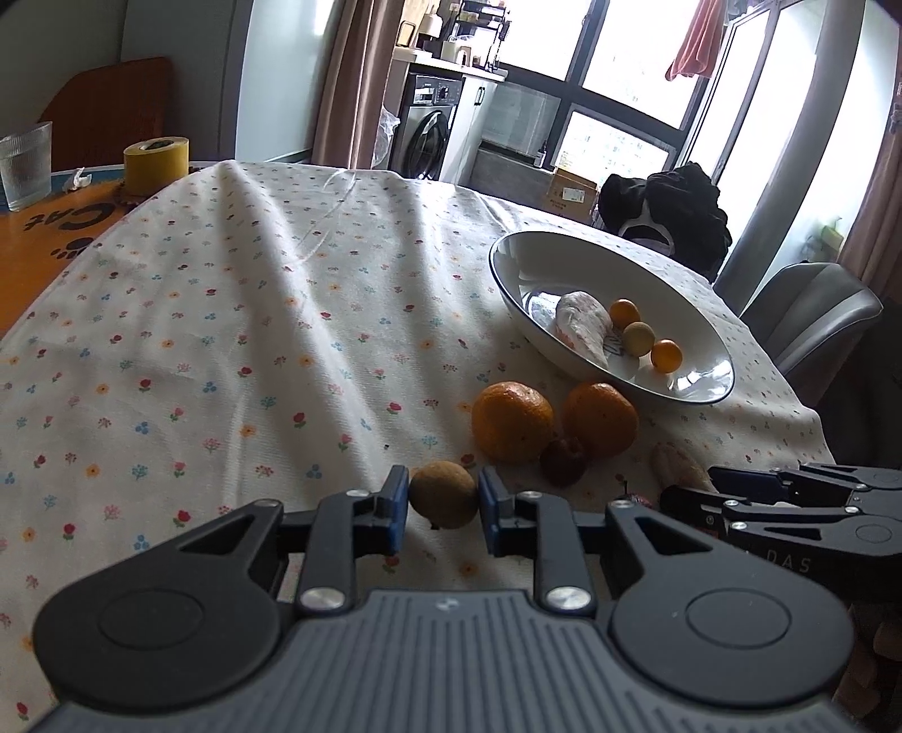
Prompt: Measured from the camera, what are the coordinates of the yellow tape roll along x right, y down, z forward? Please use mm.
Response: [-306, -228, 325]

